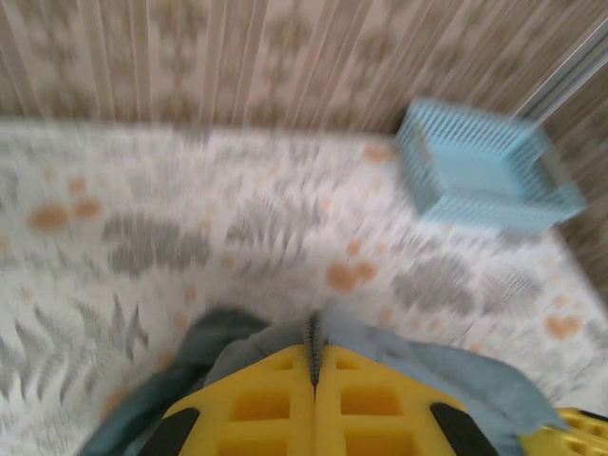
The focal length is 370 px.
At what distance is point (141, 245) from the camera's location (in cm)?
44.7

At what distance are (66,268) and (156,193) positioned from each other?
141 mm

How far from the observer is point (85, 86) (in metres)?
0.489

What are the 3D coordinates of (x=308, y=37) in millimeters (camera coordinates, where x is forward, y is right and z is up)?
(514, 1, 267)

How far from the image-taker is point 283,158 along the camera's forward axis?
23.50 inches

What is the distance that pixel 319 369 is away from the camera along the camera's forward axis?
0.252 ft

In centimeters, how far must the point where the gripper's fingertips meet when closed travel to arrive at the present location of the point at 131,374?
34.9

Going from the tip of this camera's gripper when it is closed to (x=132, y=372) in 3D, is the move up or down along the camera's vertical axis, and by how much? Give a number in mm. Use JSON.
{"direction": "down", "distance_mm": 112}

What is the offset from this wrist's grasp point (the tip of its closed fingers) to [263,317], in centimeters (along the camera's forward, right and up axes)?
(35.1, -5.4, -7.3)

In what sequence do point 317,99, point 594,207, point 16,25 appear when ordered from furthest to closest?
point 594,207 > point 317,99 > point 16,25

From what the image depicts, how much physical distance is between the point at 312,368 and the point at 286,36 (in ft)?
1.702

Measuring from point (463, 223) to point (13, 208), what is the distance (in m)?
0.646

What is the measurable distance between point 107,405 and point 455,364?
320 mm

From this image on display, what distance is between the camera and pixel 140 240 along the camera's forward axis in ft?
1.474

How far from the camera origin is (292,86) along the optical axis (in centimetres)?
57.9

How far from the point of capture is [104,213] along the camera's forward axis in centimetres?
45.4

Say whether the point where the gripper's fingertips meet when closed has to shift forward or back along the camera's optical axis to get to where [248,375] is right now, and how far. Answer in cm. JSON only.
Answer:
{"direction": "back", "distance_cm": 1.8}

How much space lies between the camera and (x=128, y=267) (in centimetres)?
42.8

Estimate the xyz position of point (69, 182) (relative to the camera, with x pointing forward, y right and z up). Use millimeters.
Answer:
(461, -299, 58)

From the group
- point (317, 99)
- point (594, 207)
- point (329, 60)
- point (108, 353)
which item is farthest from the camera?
point (594, 207)

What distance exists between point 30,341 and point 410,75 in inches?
25.10

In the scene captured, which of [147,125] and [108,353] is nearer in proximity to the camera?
[108,353]

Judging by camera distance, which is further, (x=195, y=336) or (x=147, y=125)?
(x=147, y=125)

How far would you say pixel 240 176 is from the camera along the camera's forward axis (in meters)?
0.551

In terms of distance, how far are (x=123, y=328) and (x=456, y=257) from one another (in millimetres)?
485

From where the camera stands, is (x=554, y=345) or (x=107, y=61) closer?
(x=107, y=61)

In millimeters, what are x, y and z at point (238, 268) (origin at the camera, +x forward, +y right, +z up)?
(470, -87, -50)
